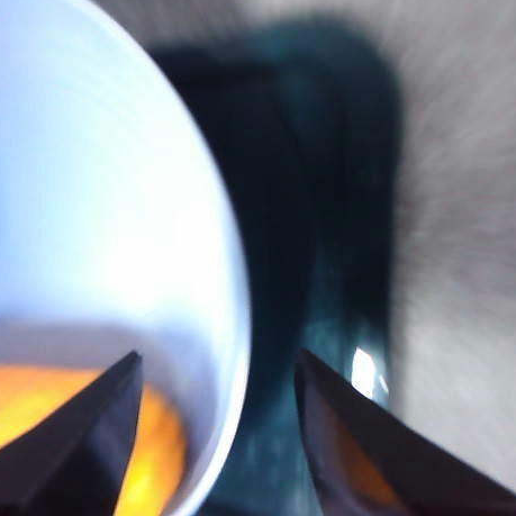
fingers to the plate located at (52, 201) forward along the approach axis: 7.7 centimetres
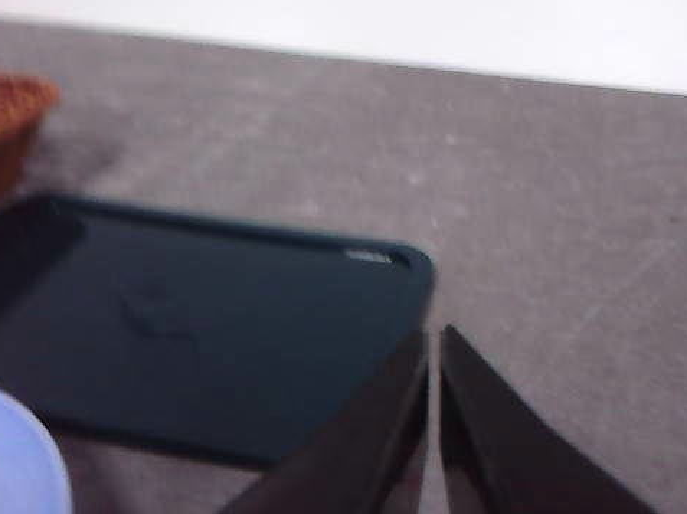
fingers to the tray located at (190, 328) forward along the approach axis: 17.3 centimetres
